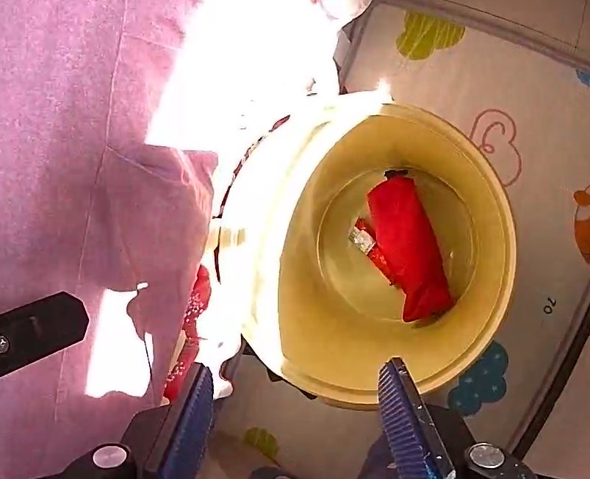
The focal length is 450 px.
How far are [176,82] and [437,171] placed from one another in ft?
1.330

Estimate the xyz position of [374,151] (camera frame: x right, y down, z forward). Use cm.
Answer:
(10.7, -11.9, 59.9)

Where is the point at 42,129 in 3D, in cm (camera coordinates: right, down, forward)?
(-15.0, -6.7, 23.4)

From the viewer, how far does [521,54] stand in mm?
592

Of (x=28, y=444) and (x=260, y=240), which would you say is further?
(x=260, y=240)

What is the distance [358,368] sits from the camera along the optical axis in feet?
1.588

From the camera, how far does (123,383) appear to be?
0.377m

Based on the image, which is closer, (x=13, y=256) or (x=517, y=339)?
(x=13, y=256)

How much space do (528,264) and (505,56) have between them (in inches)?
12.47

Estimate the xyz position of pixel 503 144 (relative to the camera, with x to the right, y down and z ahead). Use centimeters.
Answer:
(30.7, -14.2, 60.5)

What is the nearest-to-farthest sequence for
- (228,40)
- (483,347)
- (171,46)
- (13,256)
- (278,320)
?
(13,256) < (171,46) < (228,40) < (483,347) < (278,320)

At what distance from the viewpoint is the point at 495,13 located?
1.983ft

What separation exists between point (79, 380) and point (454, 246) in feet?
1.682

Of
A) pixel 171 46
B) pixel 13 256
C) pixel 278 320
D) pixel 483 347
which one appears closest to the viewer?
pixel 13 256

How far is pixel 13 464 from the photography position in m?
0.284

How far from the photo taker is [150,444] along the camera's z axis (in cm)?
8.4

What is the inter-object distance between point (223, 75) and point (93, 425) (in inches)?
12.75

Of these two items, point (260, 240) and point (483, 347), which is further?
point (260, 240)

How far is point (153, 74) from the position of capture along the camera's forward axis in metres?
0.283

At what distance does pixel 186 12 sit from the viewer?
0.284 metres

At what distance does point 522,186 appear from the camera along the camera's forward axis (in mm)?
596

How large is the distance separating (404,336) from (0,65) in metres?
0.548

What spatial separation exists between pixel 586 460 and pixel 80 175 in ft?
1.690
